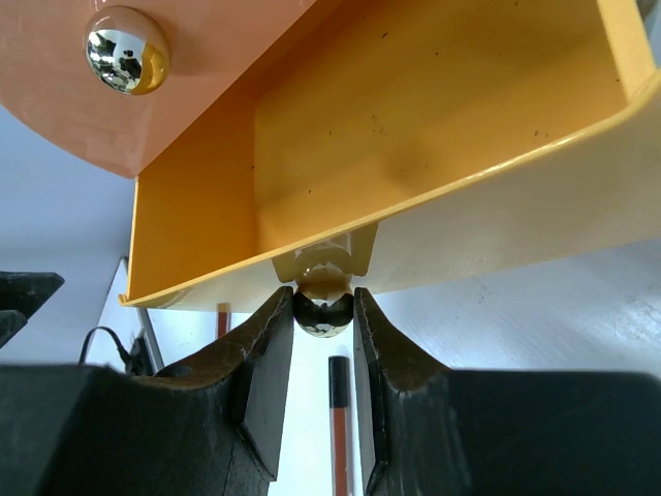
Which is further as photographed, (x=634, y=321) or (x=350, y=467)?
(x=350, y=467)

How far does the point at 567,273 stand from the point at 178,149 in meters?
0.23

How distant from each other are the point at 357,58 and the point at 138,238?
15.9 centimetres

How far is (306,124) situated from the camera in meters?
0.26

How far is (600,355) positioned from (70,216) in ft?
2.52

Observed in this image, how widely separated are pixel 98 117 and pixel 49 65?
2.7 centimetres

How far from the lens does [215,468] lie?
6.3 centimetres

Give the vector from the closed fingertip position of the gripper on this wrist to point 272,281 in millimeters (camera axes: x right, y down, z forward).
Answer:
(-21, -5, 13)

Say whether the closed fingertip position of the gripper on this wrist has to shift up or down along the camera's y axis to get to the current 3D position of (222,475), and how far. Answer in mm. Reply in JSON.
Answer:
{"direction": "down", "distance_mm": 19}

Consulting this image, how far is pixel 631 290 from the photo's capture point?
189 mm

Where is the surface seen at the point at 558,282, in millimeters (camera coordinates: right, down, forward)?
(116, 20, 213)

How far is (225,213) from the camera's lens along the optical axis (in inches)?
9.95

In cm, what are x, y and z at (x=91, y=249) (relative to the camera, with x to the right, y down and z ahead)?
(-45.3, 0.8, 73.4)

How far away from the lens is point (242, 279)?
159 mm

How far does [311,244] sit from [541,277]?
15.0cm

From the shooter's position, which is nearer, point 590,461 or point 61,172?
point 590,461

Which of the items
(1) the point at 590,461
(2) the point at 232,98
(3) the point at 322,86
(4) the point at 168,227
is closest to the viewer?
(1) the point at 590,461

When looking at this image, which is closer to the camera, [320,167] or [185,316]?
[320,167]

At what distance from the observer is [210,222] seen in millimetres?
243

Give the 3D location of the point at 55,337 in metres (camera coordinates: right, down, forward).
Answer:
(-0.565, 0.183, 0.796)

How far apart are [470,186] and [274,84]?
8.99 inches

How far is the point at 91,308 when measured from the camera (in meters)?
0.80

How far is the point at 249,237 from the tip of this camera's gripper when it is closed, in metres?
0.13

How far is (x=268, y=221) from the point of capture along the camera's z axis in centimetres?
26.2

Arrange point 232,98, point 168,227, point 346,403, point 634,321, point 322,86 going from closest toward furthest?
point 634,321 < point 168,227 < point 322,86 < point 232,98 < point 346,403

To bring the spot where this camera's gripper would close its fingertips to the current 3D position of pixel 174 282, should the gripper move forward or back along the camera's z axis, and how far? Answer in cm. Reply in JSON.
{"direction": "forward", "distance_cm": 6.6}

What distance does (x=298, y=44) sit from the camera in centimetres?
27.5
